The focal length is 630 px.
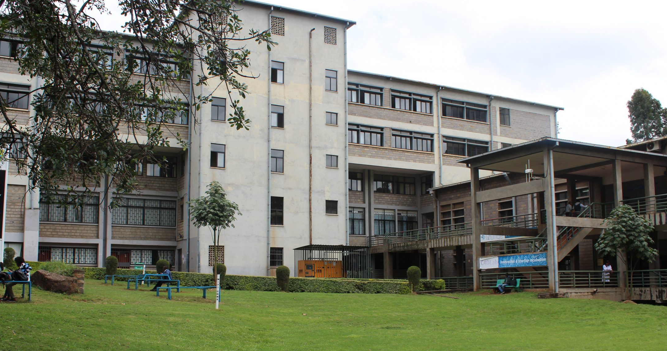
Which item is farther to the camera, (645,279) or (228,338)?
(645,279)

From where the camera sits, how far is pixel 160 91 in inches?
495

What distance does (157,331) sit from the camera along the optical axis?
1382 centimetres

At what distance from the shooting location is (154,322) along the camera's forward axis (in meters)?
14.7

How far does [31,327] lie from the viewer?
1218 centimetres

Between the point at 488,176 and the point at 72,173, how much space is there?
35374 mm

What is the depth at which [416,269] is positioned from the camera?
32.2 m

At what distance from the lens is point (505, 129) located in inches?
2034

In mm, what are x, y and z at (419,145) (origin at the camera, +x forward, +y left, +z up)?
(47702, -6464, 2276)

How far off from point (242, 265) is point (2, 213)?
13520mm

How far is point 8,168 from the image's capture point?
111 ft

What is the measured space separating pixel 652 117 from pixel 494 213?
82.2 ft

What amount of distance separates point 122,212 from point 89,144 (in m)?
32.1

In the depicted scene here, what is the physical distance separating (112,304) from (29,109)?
75.4 feet

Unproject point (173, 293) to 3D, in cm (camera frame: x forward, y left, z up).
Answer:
(2316, 586, -433)

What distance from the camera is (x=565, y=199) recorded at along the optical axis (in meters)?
36.6

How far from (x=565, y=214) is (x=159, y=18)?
93.4 ft

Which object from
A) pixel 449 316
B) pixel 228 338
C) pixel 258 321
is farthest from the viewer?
pixel 449 316

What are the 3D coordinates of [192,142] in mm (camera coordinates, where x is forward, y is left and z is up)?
(38966, 8733, 2045)

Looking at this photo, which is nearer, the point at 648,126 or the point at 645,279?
the point at 645,279

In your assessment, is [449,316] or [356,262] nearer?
[449,316]

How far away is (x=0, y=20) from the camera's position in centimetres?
863

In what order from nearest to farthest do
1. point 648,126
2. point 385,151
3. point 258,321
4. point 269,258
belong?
point 258,321 → point 269,258 → point 385,151 → point 648,126
